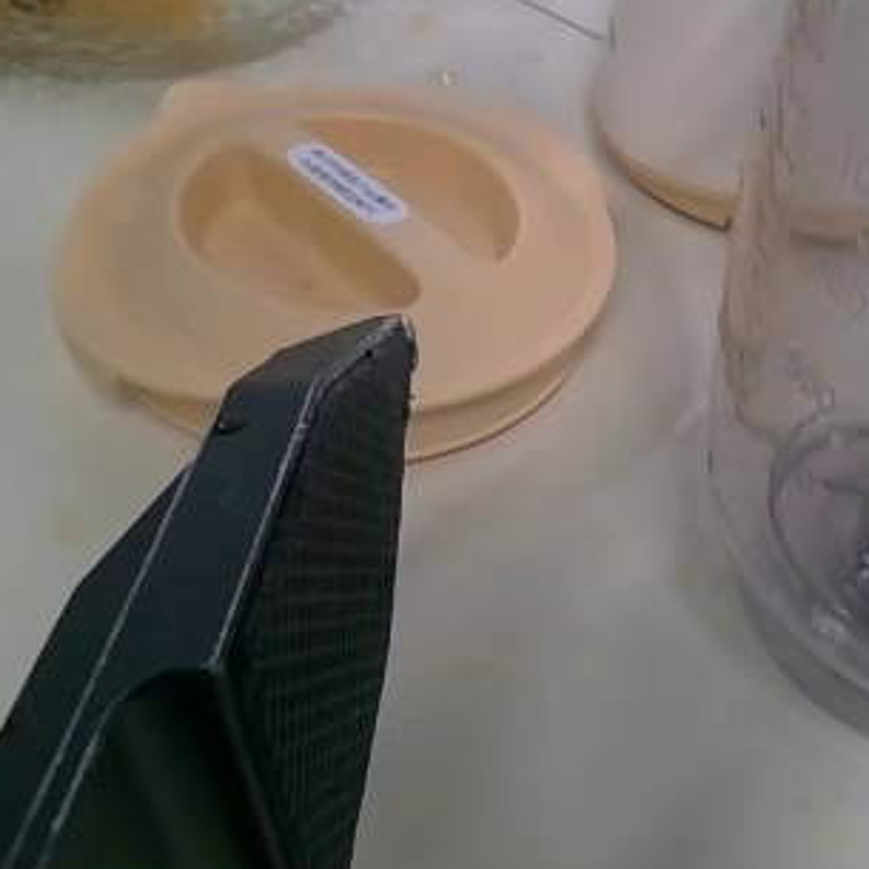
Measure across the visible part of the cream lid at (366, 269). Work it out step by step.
Real span ≈ 12.6 cm
Edges: (68, 225), (601, 304)
Apparent span = √((601 − 68)² + (304 − 225)²) = 539 px
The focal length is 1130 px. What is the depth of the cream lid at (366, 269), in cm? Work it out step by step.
Depth = focal length × real span / apparent span = 1130 × 12.6 / 539 = 26.4 cm
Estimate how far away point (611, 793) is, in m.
0.193
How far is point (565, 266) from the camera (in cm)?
28.1
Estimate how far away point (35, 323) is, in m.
0.258
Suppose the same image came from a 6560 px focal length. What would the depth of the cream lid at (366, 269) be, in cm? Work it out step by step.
Depth = focal length × real span / apparent span = 6560 × 12.6 / 539 = 153.4 cm
